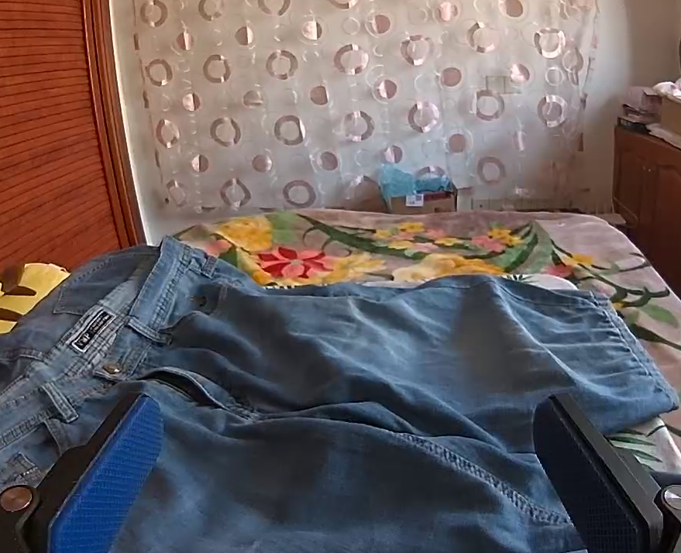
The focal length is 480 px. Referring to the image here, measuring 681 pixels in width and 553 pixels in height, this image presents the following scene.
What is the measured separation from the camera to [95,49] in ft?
4.230

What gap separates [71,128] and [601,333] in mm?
1397

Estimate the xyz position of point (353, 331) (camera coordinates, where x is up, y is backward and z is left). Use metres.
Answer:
(-0.034, -0.302, -0.008)

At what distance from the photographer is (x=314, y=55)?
200.4 cm

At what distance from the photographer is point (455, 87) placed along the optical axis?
1.956 metres

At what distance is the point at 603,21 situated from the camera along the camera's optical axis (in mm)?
1737

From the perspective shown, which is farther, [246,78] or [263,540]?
[246,78]

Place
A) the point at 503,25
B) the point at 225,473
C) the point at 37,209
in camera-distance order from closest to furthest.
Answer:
1. the point at 225,473
2. the point at 37,209
3. the point at 503,25

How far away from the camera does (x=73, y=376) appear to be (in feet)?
0.932

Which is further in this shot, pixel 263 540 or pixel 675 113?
pixel 675 113

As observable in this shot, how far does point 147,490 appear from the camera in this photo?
196 millimetres

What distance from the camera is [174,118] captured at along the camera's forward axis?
7.189ft

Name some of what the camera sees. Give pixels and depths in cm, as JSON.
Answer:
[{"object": "box", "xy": [422, 200], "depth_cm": 195.4}]

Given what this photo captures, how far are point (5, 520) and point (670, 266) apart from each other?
197.3 centimetres

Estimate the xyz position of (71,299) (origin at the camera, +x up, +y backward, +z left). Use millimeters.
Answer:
(-19, -360, 219)

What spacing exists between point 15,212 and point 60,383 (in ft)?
3.234

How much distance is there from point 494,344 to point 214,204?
84.85 inches

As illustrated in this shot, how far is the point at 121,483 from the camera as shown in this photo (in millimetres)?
87
